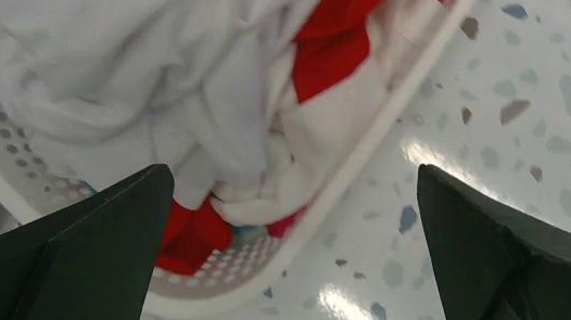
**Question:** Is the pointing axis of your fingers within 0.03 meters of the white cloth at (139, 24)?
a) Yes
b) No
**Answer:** b

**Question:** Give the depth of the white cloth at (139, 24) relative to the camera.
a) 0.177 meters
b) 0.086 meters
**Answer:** a

